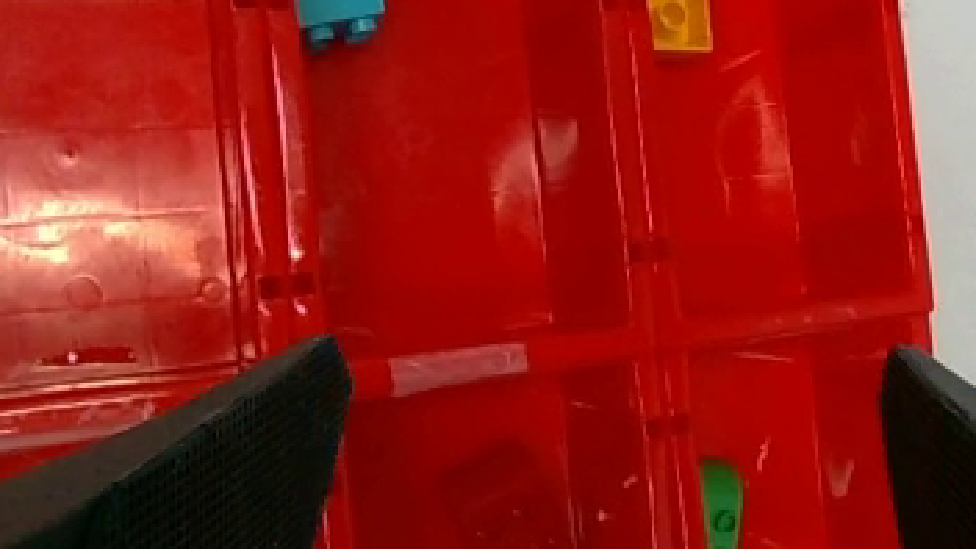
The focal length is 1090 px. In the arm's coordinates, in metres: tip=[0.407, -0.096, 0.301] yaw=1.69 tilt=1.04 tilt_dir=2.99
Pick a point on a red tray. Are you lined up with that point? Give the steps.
Red tray: pixel (48, 170)
Spot straight below the gripper: (319, 341)
Error right in the picture ≈ -0.094 m
Error up in the picture ≈ 0.058 m
Picture right, in the arm's axes = (cos(yaw), sin(yaw)) = (cos(1.69), sin(1.69)) = (-0.119, 0.993)
Picture up, in the arm's axes = (-sin(yaw), cos(yaw)) = (-0.993, -0.119)
Move = error right · picture right + error up · picture up = -0.094 · (-0.119, 0.993) + 0.058 · (-0.993, -0.119) = (-0.046, -0.100) m
New position = tip + move = (0.407, -0.096) + (-0.046, -0.100) = (0.361, -0.196) m
Distance to move = √((-0.046)² + (-0.100)²) = 0.110 m
Lined up (within 0.02 m)? 0.110 ≥ 0.02, so no
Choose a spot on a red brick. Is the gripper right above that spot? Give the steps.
Red brick: pixel (514, 522)
Spot straight below the gripper: (319, 341)
Error right in the picture ≈ 0.078 m
Error up in the picture ≈ -0.071 m
Picture right, in the arm's axes = (cos(yaw), sin(yaw)) = (cos(1.69), sin(1.69)) = (-0.119, 0.993)
Picture up, in the arm's axes = (-sin(yaw), cos(yaw)) = (-0.993, -0.119)
Move = error right · picture right + error up · picture up = 0.078 · (-0.119, 0.993) + (-0.071) · (-0.993, -0.119) = (0.061, 0.086) m
New position = tip + move = (0.407, -0.096) + (0.061, 0.086) = (0.468, -0.010) m
Distance to move = √(0.061² + 0.086²) = 0.105 m
Lined up (within 0.02 m)? 0.105 ≥ 0.02, so no
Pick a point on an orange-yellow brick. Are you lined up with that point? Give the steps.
Orange-yellow brick: pixel (677, 12)
Spot straight below the gripper: (319, 341)
Error right in the picture ≈ 0.134 m
Error up in the picture ≈ 0.138 m
Picture right, in the arm's axes = (cos(yaw), sin(yaw)) = (cos(1.69), sin(1.69)) = (-0.119, 0.993)
Picture up, in the arm's axes = (-sin(yaw), cos(yaw)) = (-0.993, -0.119)
Move = error right · picture right + error up · picture up = 0.134 · (-0.119, 0.993) + 0.138 · (-0.993, -0.119) = (-0.153, 0.117) m
New position = tip + move = (0.407, -0.096) + (-0.153, 0.117) = (0.254, 0.021) m
Distance to move = √((-0.153)² + 0.117²) = 0.193 m
Lined up (within 0.02 m)? 0.193 ≥ 0.02, so no
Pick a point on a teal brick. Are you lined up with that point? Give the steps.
Teal brick: pixel (339, 4)
Spot straight below the gripper: (319, 341)
Error right in the picture ≈ -0.004 m
Error up in the picture ≈ 0.118 m
Picture right, in the arm's axes = (cos(yaw), sin(yaw)) = (cos(1.69), sin(1.69)) = (-0.119, 0.993)
Picture up, in the arm's axes = (-sin(yaw), cos(yaw)) = (-0.993, -0.119)
Move = error right · picture right + error up · picture up = -0.004 · (-0.119, 0.993) + 0.118 · (-0.993, -0.119) = (-0.117, -0.018) m
New position = tip + move = (0.407, -0.096) + (-0.117, -0.018) = (0.290, -0.114) m
Distance to move = √((-0.117)² + (-0.018)²) = 0.118 m
Lined up (within 0.02 m)? 0.118 ≥ 0.02, so no
